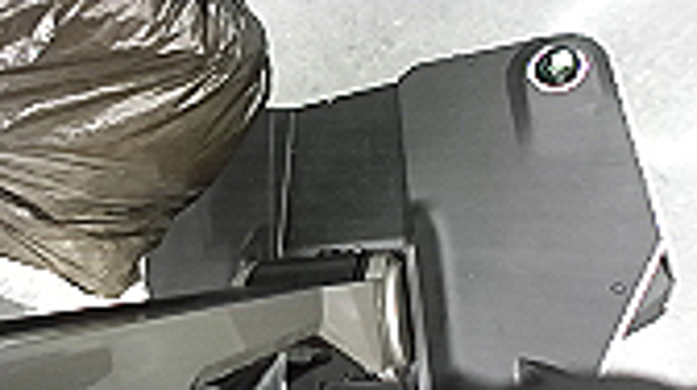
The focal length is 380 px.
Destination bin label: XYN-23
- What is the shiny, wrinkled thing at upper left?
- A plastic bag.
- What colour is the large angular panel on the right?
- Dark grey.
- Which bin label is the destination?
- XYN-23
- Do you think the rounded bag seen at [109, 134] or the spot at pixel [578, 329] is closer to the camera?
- the rounded bag seen at [109, 134]
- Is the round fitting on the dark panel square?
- No, it's round.
